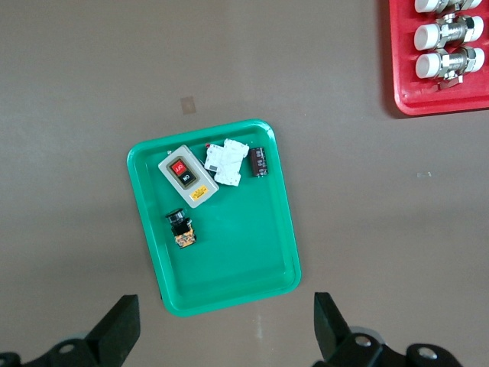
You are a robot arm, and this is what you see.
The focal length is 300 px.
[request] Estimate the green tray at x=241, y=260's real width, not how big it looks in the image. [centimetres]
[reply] 26.2 centimetres.
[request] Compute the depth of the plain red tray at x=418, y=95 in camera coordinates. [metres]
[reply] 0.560 metres.
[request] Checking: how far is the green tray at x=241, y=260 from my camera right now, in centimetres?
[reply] 57.3 centimetres.
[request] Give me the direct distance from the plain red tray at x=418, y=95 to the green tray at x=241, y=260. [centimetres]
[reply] 46.2 centimetres.
